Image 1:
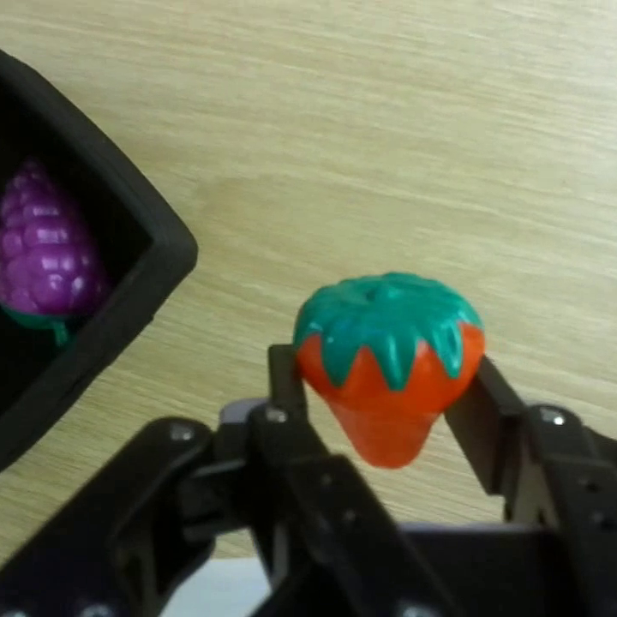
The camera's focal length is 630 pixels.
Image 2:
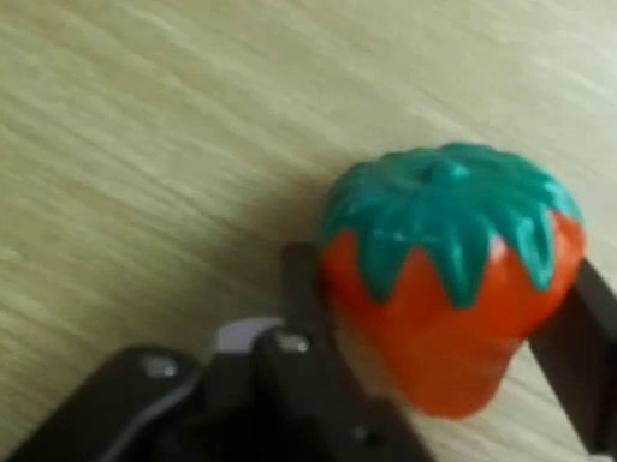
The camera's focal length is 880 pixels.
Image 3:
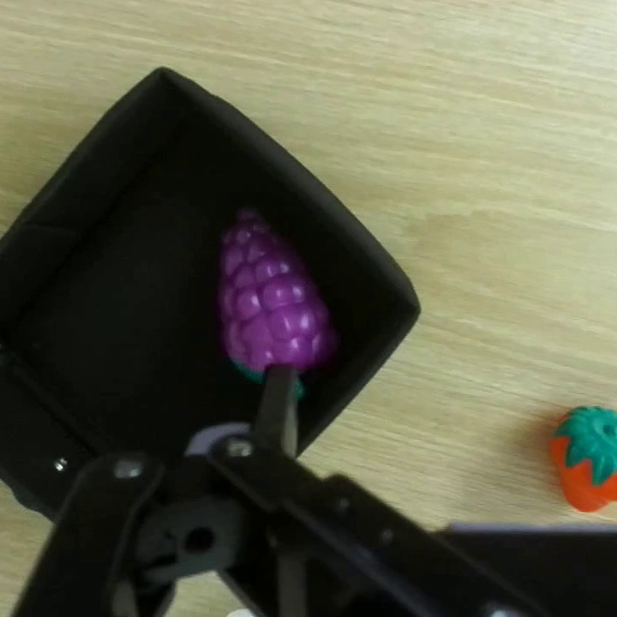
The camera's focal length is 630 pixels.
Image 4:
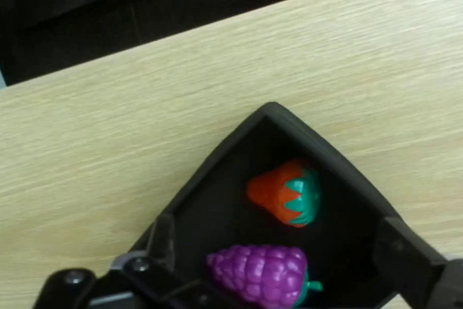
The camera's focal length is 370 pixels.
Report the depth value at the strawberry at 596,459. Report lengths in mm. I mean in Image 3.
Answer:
about 265 millimeters
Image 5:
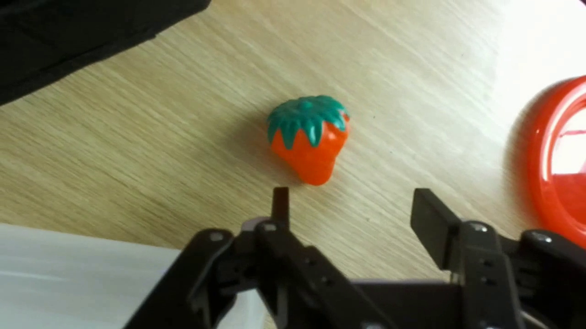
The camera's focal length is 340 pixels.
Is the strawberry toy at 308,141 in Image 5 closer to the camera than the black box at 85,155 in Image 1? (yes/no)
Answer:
yes
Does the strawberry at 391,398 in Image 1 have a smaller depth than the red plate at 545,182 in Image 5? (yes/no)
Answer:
yes
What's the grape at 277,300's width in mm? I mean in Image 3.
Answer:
about 43 millimeters
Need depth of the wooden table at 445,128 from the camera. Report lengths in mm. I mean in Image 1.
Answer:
about 279 millimeters
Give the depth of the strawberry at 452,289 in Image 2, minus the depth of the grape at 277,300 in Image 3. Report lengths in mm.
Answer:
-119 millimeters
